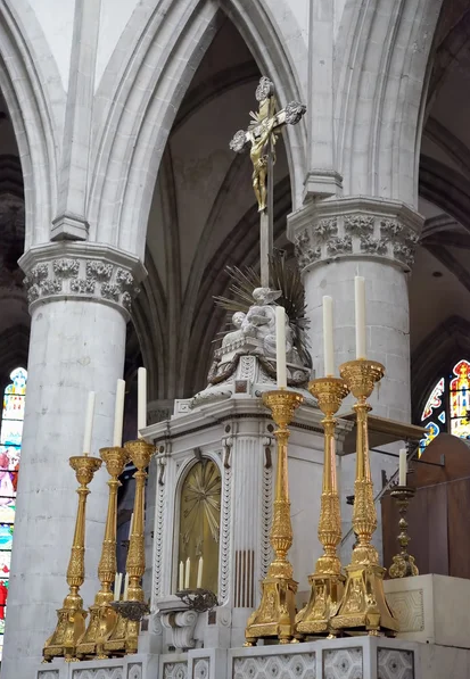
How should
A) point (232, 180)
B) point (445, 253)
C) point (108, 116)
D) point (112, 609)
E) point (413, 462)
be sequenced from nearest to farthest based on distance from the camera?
point (112, 609)
point (413, 462)
point (108, 116)
point (232, 180)
point (445, 253)

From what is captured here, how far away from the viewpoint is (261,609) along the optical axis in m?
4.55

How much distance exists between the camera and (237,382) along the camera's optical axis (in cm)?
516

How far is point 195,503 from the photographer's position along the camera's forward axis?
17.5 ft

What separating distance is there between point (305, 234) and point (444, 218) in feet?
28.7

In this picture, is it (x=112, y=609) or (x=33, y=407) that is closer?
(x=112, y=609)

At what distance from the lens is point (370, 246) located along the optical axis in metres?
9.82

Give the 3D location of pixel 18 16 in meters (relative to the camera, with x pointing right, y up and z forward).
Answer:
(-2.26, 3.37, 11.89)

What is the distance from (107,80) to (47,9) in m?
1.22

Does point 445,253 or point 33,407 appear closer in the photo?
point 33,407

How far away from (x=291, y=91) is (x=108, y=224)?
220 cm

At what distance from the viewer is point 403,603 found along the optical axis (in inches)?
176

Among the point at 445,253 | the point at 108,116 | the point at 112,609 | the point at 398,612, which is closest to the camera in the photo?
the point at 398,612

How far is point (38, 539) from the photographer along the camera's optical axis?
10179 mm

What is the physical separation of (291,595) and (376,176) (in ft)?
20.2

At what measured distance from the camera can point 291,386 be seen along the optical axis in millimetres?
5394

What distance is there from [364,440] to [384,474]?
14.9 ft

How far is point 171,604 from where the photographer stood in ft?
16.8

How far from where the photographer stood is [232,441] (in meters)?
5.04

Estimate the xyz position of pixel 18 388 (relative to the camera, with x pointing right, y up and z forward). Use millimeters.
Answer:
(-4091, -926, 21562)

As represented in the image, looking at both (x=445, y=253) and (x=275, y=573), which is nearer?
(x=275, y=573)

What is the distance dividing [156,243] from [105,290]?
5.73 m

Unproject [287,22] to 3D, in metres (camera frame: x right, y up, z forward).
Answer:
(0.51, 3.06, 11.00)
